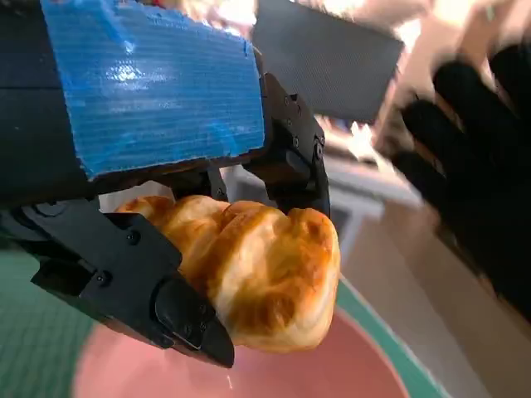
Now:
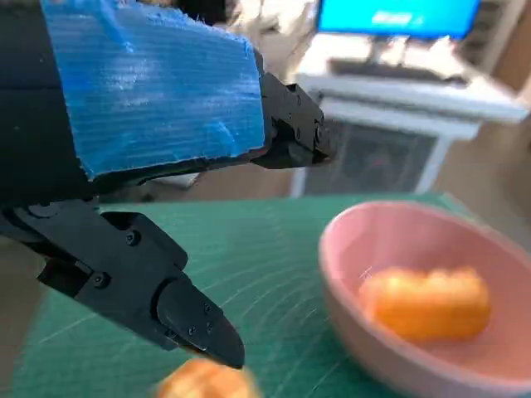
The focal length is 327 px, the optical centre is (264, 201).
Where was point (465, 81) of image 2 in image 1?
[376, 164]
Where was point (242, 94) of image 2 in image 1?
moved
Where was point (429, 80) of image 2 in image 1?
[348, 159]
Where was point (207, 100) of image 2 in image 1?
moved
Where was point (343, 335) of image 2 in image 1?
out of view
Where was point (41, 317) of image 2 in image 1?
out of view
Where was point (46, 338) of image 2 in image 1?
out of view
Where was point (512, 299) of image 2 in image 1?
out of view
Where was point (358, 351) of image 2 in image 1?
out of view
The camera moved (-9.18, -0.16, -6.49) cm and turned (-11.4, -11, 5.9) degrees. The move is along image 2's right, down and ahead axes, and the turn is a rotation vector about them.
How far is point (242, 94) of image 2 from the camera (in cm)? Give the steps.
Same point in image 1: it moved, so can't triangulate
Depth by eye ~ 7.6 cm
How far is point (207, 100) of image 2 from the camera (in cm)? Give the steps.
Same point in image 1: it moved, so can't triangulate
Depth by eye ~ 6.8 cm
